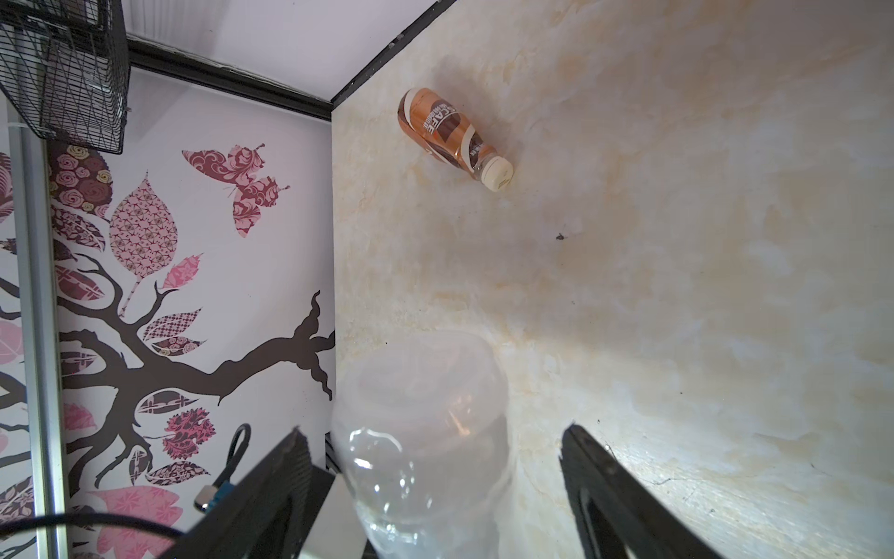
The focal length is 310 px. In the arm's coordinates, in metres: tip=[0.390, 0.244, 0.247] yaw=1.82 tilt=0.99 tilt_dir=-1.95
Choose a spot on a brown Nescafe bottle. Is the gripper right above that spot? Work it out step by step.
Brown Nescafe bottle: at (436, 125)
Spot straight below the gripper: (663, 344)
Offset right in the picture ≈ -0.187 m
Offset up in the picture ≈ 0.210 m
Picture right, in the arm's axes = (cos(yaw), sin(yaw)) = (cos(1.82), sin(1.82)) = (-0.247, 0.969)
Picture up, in the arm's axes = (-sin(yaw), cos(yaw)) = (-0.969, -0.247)
Move = offset right × picture right + offset up × picture up = -0.187 × (-0.247, 0.969) + 0.210 × (-0.969, -0.247) = (-0.157, -0.233) m
Goal = tip + move = (0.390, 0.244) + (-0.157, -0.233) = (0.233, 0.011) m
Length of the move = √((-0.157)² + (-0.233)²) = 0.281 m
Lined up (within 0.02 m)? 0.281 ≥ 0.02, so no
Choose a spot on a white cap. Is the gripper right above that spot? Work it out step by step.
White cap: at (498, 171)
Spot straight below the gripper: (663, 344)
Offset right in the picture ≈ -0.127 m
Offset up in the picture ≈ 0.151 m
Picture right, in the arm's axes = (cos(yaw), sin(yaw)) = (cos(1.82), sin(1.82)) = (-0.247, 0.969)
Picture up, in the arm's axes = (-sin(yaw), cos(yaw)) = (-0.969, -0.247)
Move = offset right × picture right + offset up × picture up = -0.127 × (-0.247, 0.969) + 0.151 × (-0.969, -0.247) = (-0.115, -0.160) m
Goal = tip + move = (0.390, 0.244) + (-0.115, -0.160) = (0.275, 0.084) m
Length of the move = √((-0.115)² + (-0.160)²) = 0.197 m
Lined up (within 0.02 m)? 0.197 ≥ 0.02, so no
